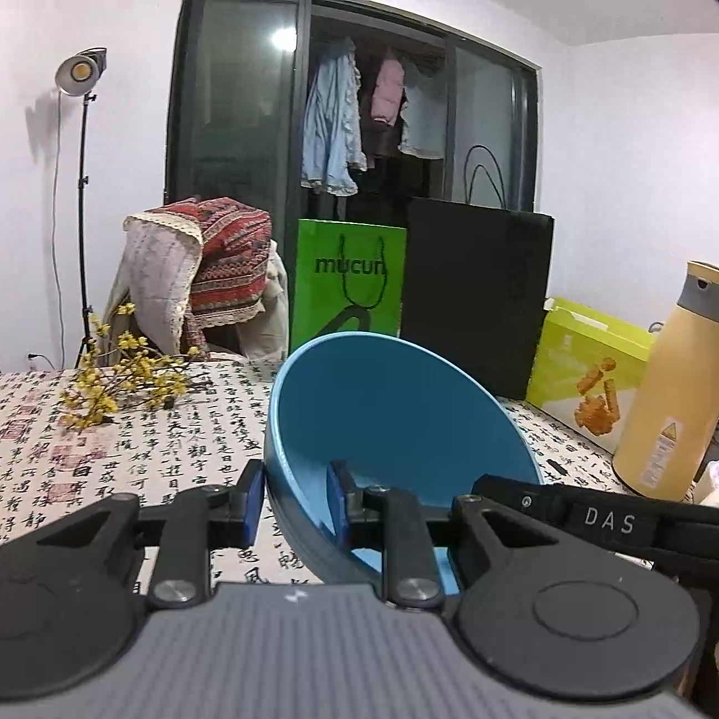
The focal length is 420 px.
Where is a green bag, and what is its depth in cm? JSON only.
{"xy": [349, 277], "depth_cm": 68.7}
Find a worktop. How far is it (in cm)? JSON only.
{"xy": [25, 443], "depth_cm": 47.3}
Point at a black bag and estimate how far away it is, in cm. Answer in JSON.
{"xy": [476, 293], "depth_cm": 67.4}
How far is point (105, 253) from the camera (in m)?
1.707
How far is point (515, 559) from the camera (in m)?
0.062
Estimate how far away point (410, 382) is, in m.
0.234
